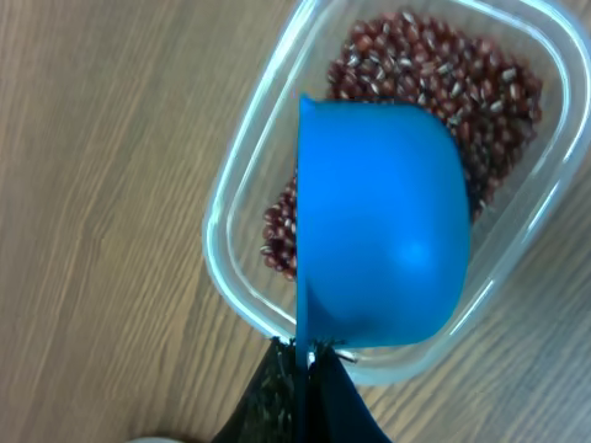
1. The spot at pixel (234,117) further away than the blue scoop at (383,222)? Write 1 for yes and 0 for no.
1
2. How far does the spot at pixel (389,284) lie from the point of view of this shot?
about 9.7 cm
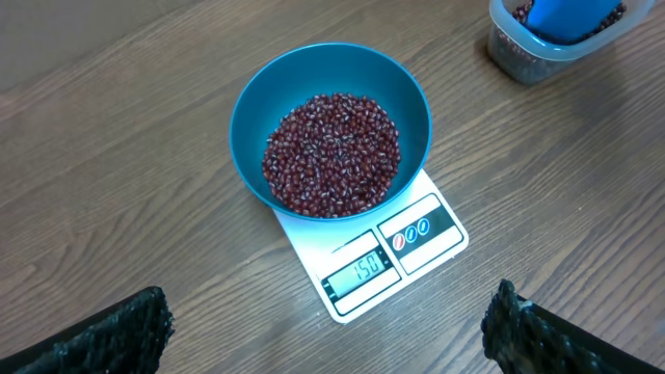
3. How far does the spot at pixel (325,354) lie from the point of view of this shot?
about 30.9 cm
